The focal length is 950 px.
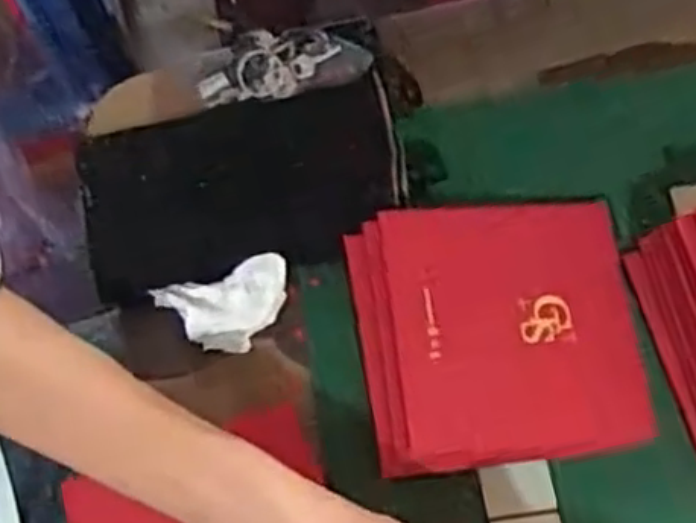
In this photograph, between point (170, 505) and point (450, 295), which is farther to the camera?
point (450, 295)

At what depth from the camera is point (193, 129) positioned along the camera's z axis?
1.998 feet

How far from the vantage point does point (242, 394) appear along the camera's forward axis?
56.0cm

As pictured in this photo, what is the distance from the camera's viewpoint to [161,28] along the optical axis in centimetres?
119.3

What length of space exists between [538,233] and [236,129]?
0.648 feet

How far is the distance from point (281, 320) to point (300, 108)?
13.4cm

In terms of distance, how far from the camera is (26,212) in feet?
2.892

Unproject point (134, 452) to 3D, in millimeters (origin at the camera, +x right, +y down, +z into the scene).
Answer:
(-100, 89, 437)

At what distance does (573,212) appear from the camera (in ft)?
1.879

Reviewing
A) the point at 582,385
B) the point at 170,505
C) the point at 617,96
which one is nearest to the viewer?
the point at 170,505

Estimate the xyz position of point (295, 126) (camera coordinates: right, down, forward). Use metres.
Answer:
(-0.033, -0.084, 0.594)

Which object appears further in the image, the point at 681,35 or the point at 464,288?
the point at 681,35

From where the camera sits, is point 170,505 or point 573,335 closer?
point 170,505

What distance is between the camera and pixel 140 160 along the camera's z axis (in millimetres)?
604

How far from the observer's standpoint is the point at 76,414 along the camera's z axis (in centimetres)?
43.8

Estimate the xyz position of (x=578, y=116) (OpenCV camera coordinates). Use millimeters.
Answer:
(141, -89, 605)

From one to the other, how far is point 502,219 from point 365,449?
0.153 meters

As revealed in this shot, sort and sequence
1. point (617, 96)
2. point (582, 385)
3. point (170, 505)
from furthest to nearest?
point (617, 96)
point (582, 385)
point (170, 505)

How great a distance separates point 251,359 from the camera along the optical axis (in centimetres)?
56.4

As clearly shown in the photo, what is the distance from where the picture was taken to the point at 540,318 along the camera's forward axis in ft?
1.786

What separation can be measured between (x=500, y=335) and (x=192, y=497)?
0.662ft

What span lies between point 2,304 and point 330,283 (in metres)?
0.192

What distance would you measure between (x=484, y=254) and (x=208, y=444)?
20.2 cm
